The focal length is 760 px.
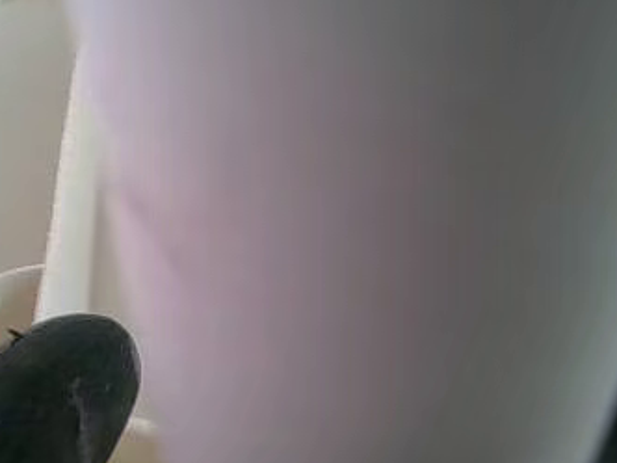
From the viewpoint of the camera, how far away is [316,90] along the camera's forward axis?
0.064 meters

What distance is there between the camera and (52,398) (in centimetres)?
7.5

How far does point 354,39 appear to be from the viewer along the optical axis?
0.062 m

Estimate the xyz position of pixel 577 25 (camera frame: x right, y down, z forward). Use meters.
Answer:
(0.022, -0.016, 0.061)

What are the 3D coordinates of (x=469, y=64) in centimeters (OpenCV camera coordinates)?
(1.3, -1.3, 6.1)

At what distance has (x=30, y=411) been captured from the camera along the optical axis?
7.2 centimetres

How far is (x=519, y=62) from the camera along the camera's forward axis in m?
0.062

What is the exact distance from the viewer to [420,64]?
0.202 feet

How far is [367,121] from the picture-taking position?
0.207 ft

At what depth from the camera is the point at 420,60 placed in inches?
2.42

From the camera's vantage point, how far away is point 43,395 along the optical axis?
7.4 cm
